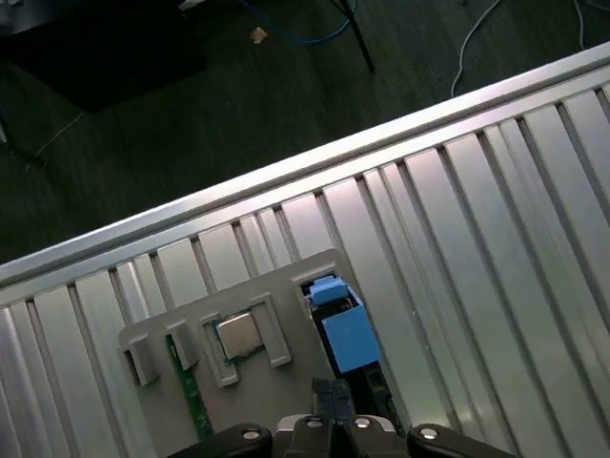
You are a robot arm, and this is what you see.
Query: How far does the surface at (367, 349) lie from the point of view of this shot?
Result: ~17.4 centimetres.
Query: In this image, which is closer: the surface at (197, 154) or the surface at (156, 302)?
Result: The surface at (156, 302).
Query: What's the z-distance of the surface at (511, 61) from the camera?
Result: ~120.9 centimetres.
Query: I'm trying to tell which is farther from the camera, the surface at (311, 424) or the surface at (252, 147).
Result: The surface at (252, 147).
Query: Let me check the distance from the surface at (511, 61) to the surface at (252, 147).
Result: ~88.3 centimetres.
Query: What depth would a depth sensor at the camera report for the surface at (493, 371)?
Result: ~32.3 centimetres.
